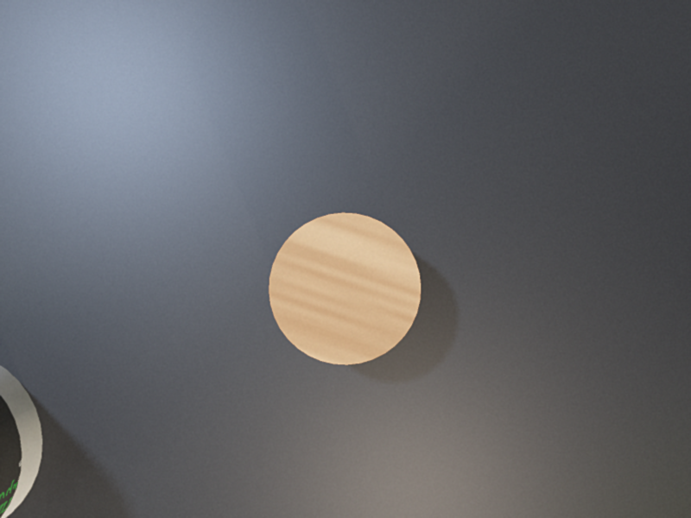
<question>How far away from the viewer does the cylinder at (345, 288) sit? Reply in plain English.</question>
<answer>From the look of it, the cylinder at (345, 288) is 19.6 cm from the camera.</answer>
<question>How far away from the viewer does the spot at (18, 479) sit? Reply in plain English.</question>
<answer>From the look of it, the spot at (18, 479) is 22.1 cm from the camera.</answer>
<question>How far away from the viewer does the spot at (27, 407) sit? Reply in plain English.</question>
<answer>From the look of it, the spot at (27, 407) is 23.2 cm from the camera.</answer>
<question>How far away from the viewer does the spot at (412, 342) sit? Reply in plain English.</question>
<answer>From the look of it, the spot at (412, 342) is 23.6 cm from the camera.</answer>
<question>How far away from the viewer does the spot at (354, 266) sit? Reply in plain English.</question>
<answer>From the look of it, the spot at (354, 266) is 19.6 cm from the camera.</answer>
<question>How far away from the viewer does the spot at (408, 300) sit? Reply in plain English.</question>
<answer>From the look of it, the spot at (408, 300) is 19.6 cm from the camera.</answer>
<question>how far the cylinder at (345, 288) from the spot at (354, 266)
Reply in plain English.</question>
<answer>From the cylinder at (345, 288) to the spot at (354, 266) it is 0.6 cm.</answer>
